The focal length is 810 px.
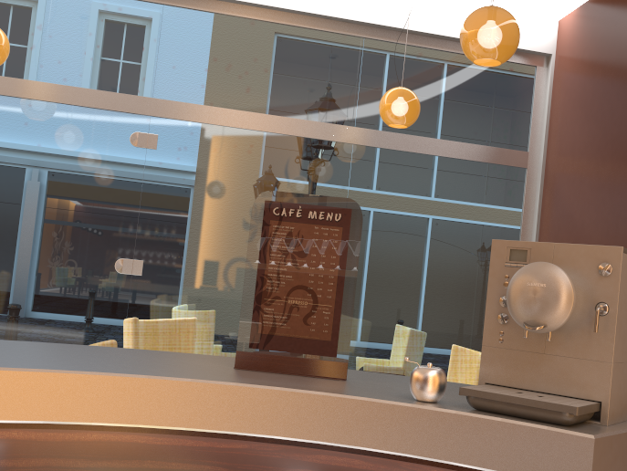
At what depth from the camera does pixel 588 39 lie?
6.32 m

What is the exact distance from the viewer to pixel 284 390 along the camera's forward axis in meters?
1.59

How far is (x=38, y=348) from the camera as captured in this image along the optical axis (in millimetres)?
1874

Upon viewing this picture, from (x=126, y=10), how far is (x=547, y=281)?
18.5ft

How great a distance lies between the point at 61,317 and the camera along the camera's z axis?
20.7 ft

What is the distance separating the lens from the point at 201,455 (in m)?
1.76

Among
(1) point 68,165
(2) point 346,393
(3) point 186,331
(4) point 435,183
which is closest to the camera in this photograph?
(2) point 346,393

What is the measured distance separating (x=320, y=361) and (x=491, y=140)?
5.39 m

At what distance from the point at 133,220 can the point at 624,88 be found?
3.81 meters

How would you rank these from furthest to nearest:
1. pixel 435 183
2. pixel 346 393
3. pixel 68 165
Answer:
1. pixel 435 183
2. pixel 68 165
3. pixel 346 393

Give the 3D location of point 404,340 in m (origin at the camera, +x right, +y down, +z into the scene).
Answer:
(0.76, 0.87, 6.70)

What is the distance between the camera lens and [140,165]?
645cm

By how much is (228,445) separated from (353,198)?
5009 mm

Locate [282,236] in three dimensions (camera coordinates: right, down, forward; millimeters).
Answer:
(-71, 3, 1873)

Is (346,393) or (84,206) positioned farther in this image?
(84,206)

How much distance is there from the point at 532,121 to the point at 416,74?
1.10 meters

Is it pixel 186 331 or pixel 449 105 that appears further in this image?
pixel 449 105

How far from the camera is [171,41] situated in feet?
21.4

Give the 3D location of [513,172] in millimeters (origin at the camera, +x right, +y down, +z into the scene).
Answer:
(1724, -539, 6905)

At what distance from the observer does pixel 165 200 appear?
6468 millimetres

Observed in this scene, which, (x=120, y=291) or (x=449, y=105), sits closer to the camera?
(x=120, y=291)

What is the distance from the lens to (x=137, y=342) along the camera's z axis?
469 centimetres

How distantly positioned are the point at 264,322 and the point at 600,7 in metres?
5.27
